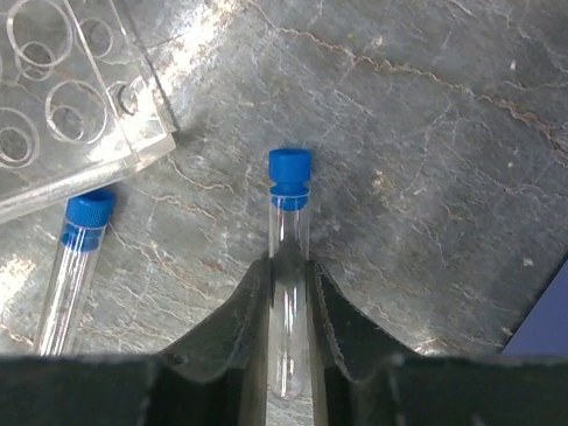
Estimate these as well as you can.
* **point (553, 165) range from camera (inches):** 5
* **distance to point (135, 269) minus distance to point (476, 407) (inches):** 5
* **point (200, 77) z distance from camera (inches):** 5
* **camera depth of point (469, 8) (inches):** 5
